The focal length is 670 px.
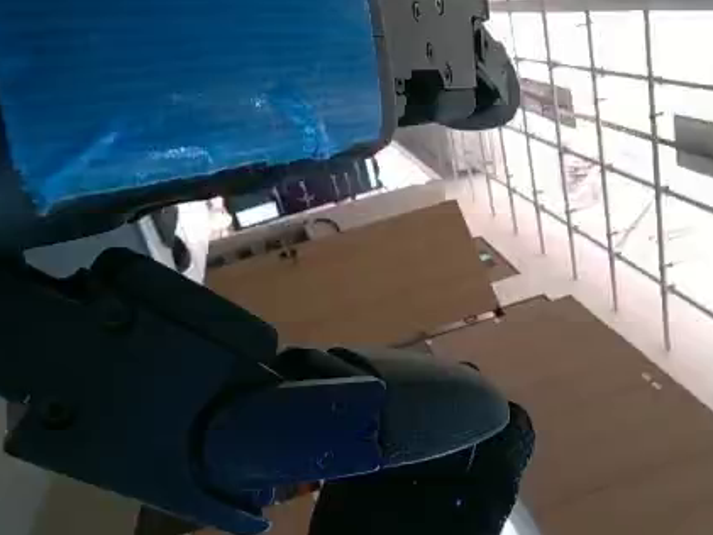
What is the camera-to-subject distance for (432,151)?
5096 millimetres

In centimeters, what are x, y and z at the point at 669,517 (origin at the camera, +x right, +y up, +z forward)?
(103.5, -82.6, 211.9)

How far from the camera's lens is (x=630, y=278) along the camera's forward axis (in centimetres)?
377.4

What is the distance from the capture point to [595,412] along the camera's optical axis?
2582mm

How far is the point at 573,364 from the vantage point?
2844 millimetres

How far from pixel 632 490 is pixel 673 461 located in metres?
0.209

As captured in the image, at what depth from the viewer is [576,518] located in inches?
85.80

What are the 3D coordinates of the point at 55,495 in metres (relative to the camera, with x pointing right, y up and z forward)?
(-1.007, -0.764, 2.266)

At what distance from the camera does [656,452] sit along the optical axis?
7.739ft

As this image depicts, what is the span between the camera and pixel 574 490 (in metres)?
2.280

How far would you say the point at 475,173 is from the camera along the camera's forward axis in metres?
5.277

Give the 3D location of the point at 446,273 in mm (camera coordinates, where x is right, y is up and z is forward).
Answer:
(491, -33, 3605)

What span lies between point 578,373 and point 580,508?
2.355ft

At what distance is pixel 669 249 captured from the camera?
351.0 cm

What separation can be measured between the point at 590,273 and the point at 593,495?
211.1cm
